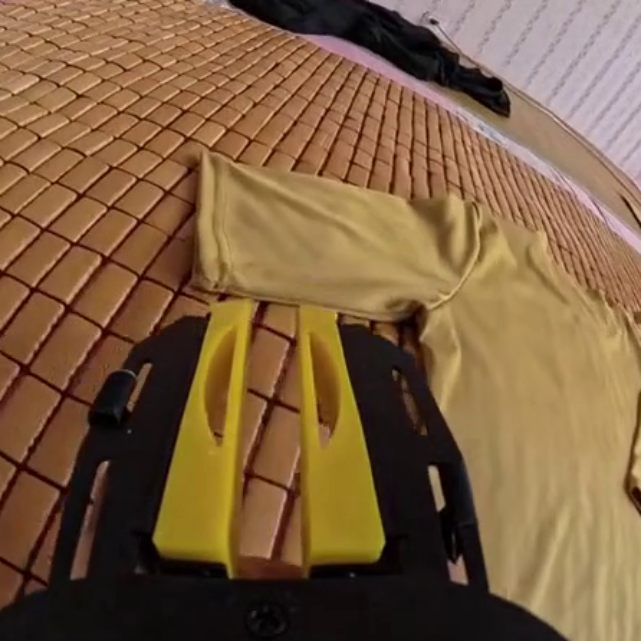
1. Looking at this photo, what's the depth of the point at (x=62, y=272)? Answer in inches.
Approx. 8.4 inches
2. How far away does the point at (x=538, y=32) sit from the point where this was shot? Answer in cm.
Approx. 133.1 centimetres
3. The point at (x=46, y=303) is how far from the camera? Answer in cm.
Approx. 19.8 centimetres
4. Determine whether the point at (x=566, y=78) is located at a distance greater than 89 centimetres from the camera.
Yes
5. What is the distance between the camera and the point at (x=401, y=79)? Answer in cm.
Approx. 74.6 centimetres
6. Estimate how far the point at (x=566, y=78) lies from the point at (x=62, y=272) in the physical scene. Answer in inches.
Approx. 81.5 inches
